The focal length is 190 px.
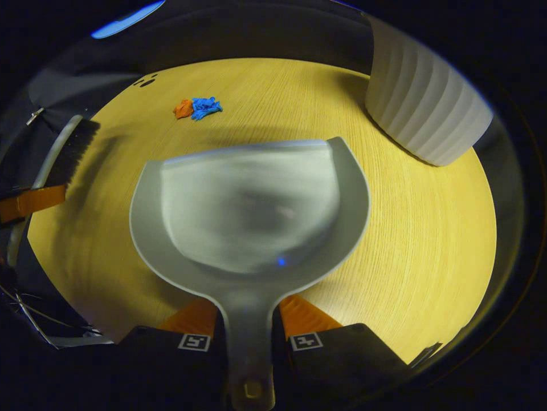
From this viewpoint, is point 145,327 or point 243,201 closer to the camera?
point 145,327

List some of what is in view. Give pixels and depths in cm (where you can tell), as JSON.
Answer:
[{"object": "broom", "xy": [68, 151]}, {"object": "white ribbed garbage bin", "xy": [424, 105]}, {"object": "grey dustpan", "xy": [250, 211], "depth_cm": 15.5}]

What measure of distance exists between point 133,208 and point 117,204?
0.084 metres

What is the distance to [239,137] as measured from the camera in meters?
0.194

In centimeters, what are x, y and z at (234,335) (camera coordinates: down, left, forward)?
(8.2, 1.8, 7.5)

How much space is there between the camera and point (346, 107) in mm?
220

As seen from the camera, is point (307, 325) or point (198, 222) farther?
point (198, 222)

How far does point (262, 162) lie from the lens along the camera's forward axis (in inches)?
6.48

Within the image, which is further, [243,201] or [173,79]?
[173,79]

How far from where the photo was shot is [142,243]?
113mm

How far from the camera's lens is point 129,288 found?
0.127 metres

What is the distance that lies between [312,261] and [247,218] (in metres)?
0.068

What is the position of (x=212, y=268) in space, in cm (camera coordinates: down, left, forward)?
(5.9, 5.0, 13.6)

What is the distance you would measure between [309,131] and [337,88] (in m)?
0.158

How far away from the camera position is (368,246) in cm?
14.4

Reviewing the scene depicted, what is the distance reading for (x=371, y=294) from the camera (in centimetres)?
12.6

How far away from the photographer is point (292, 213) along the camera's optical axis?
0.155m

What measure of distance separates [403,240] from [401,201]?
0.152 ft
